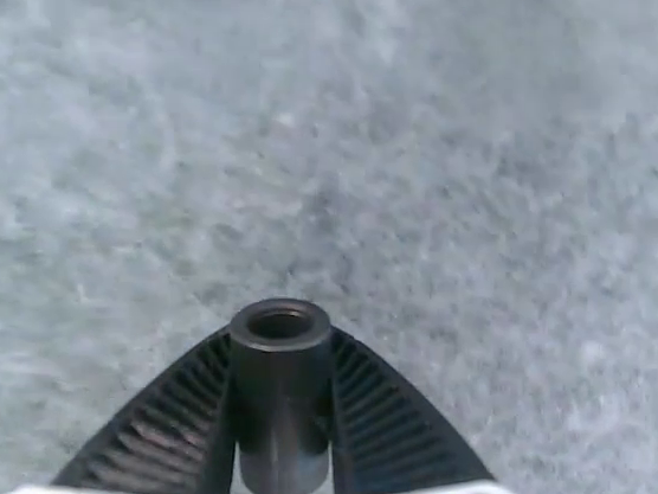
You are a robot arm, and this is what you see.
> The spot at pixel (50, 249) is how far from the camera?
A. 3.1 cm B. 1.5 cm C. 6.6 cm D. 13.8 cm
D
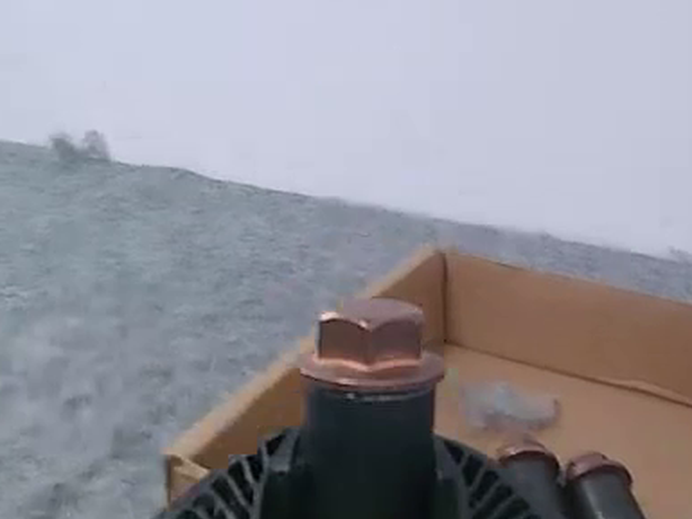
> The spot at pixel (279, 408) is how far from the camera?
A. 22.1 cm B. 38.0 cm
A
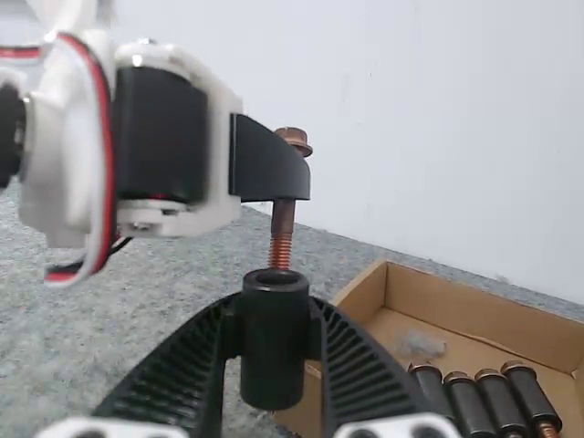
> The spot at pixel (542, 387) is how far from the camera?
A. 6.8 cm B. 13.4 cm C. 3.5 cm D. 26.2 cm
D
